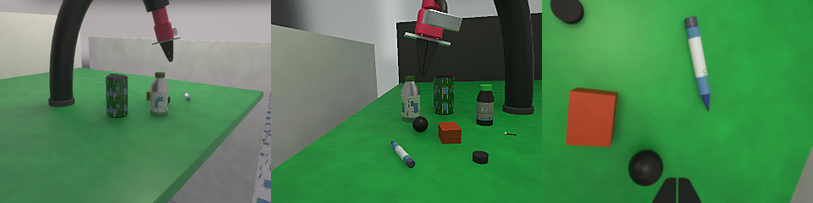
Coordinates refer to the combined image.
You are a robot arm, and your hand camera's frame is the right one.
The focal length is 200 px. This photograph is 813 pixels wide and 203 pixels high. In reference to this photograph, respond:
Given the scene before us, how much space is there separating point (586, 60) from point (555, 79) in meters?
0.037

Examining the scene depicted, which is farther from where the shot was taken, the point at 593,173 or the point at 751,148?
the point at 751,148

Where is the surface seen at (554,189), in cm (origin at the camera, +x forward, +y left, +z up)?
(22.6, 14.0, -10.1)

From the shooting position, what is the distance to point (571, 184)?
0.229m

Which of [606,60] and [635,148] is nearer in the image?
[606,60]

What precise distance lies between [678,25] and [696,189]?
0.214 metres

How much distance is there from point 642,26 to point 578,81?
0.299 ft

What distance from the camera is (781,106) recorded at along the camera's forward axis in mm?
278

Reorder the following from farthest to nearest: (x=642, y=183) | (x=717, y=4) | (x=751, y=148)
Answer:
(x=751, y=148), (x=717, y=4), (x=642, y=183)

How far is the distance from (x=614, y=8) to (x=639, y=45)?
0.045m

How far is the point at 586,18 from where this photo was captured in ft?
0.668

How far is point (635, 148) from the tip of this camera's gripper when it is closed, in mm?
153

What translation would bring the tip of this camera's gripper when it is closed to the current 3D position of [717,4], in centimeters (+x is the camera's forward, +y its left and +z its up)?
(13.6, -4.7, 15.3)

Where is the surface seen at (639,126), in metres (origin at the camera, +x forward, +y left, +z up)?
(0.236, 0.046, -0.029)

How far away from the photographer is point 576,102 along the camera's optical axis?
186mm

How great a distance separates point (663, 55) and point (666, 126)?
0.085 meters

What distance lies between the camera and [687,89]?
242 millimetres

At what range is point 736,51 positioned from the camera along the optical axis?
0.248 m

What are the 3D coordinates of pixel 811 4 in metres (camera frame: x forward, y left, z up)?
(0.261, -0.178, 0.128)

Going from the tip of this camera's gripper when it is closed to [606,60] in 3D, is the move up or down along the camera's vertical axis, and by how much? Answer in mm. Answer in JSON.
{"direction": "up", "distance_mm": 83}

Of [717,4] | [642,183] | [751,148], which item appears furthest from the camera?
[751,148]

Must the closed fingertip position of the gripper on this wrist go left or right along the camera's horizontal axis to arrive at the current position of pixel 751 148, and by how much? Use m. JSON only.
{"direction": "right", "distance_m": 0.104}

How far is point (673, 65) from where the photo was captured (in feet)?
0.764

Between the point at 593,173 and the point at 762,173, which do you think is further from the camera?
the point at 762,173

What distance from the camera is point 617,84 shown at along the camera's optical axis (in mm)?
222

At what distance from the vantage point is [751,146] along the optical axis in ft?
0.912

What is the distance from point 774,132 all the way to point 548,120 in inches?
11.32
